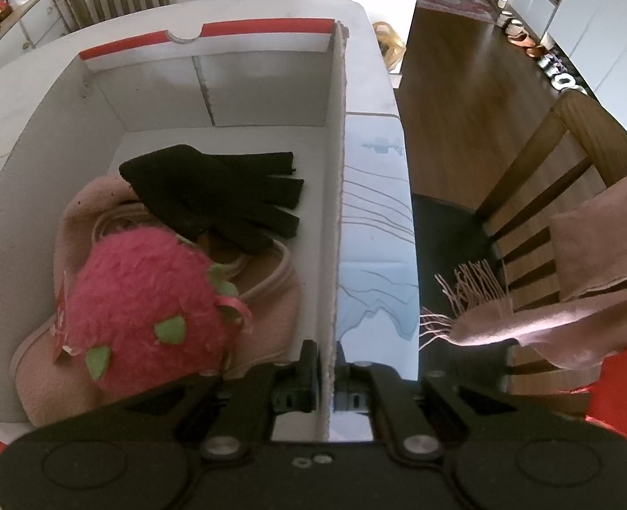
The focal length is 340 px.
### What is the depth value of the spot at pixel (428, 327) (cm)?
The z-distance from the camera to the spot at pixel (428, 327) is 51.9 cm.

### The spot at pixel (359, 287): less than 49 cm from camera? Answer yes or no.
yes

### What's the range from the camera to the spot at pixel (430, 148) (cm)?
Relative to the camera, the spot at pixel (430, 148) sits at a depth of 120.7 cm.

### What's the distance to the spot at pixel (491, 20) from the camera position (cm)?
From the lens, the spot at pixel (491, 20) is about 173.8 cm away.

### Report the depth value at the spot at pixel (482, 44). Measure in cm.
From the viewpoint of this photo, the spot at pixel (482, 44) is 158.5 cm away.

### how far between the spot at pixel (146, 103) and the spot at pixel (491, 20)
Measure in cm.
The real-world distance between the spot at pixel (146, 103) and the spot at pixel (491, 20) is approximately 258.6 cm.

